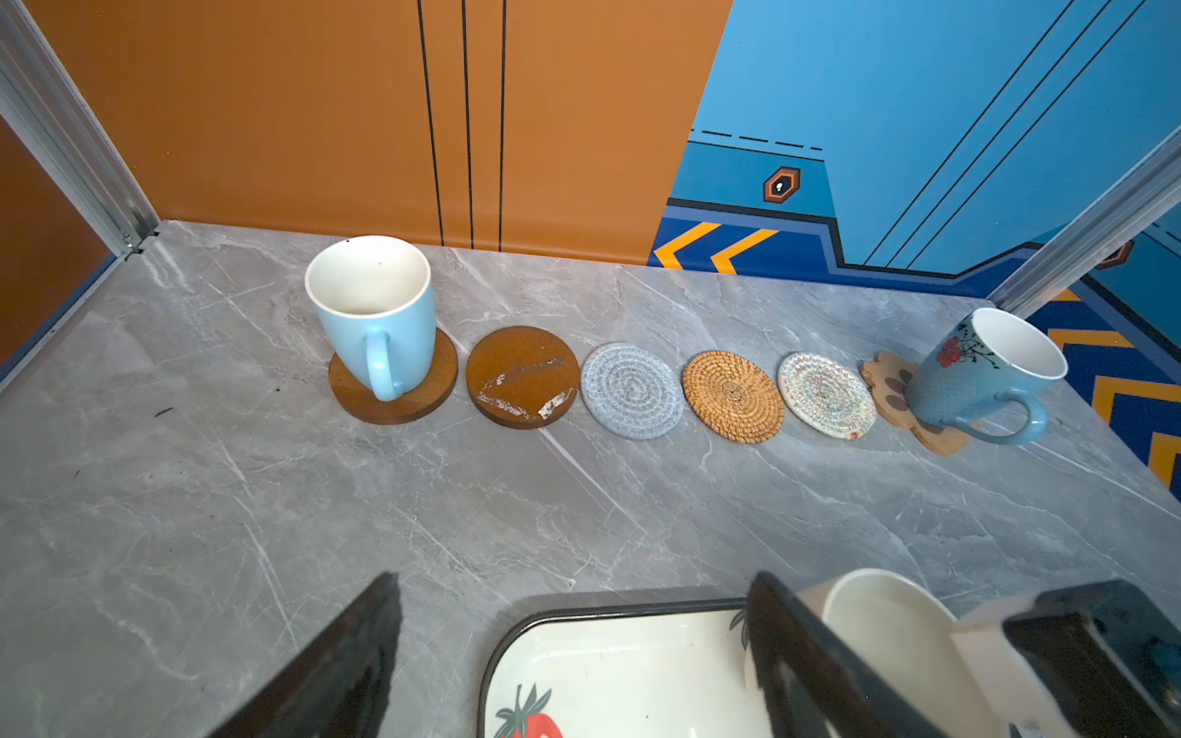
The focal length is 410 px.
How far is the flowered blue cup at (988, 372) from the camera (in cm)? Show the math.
Actual size ≈ 11.8 cm
Edge pixels: (966, 433), (1010, 314)
Size in the image = √((1010 - 966)² + (433 - 314)²) = 127 px
Depth = focal length × actual size / size in the image = 410 × 11.8 / 127 = 38.1 cm
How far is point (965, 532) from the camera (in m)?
0.381
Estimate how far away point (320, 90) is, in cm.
40.2
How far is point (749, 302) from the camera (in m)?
0.535
